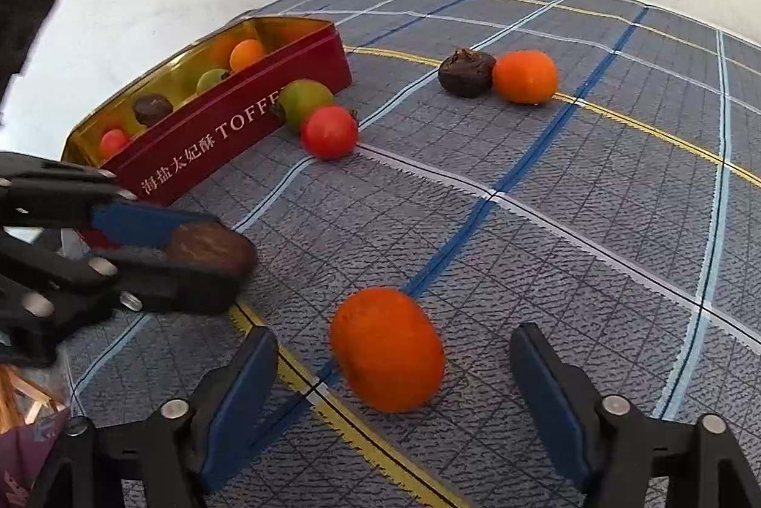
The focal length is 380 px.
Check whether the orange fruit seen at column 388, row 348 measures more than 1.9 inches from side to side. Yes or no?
No

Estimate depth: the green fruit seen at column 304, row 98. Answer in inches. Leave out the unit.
8.4

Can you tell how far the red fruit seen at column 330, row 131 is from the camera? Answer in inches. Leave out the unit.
7.6

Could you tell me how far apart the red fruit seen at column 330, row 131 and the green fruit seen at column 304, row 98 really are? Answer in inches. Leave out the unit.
1.5

